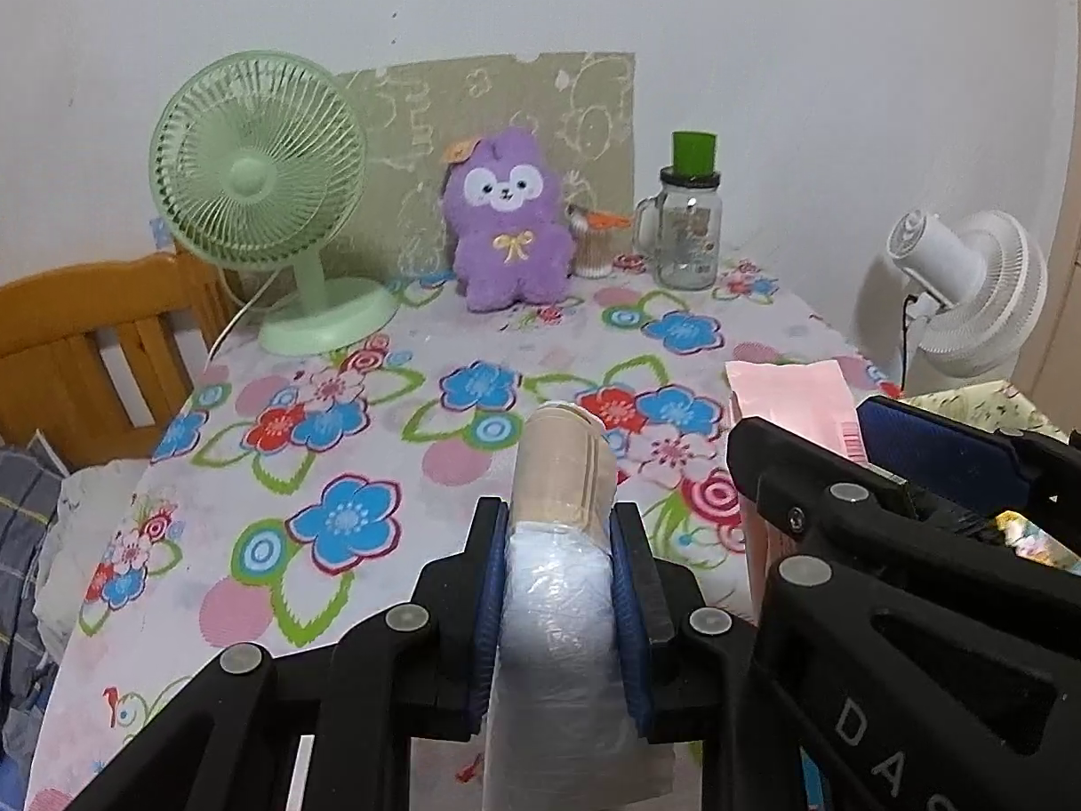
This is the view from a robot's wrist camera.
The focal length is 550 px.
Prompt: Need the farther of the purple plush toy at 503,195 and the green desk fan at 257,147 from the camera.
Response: The purple plush toy is the more distant one.

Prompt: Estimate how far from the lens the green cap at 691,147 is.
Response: I'd estimate 565 mm.

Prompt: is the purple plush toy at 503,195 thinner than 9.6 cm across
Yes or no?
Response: no

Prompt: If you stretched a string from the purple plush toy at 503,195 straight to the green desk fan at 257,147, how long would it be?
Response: About 283 mm apart.

